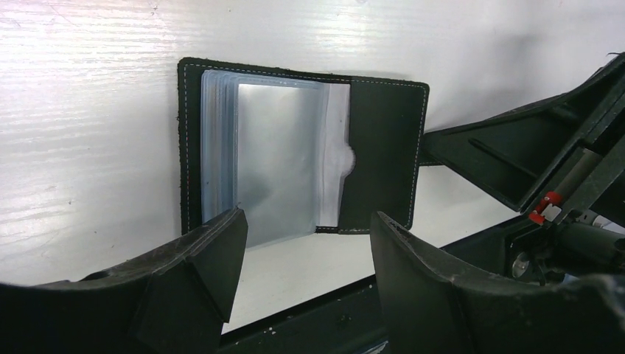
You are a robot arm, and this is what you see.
**How far off are the gripper fingertips from the card holder at (315, 133)? (in inches) No need to be exact.**
3

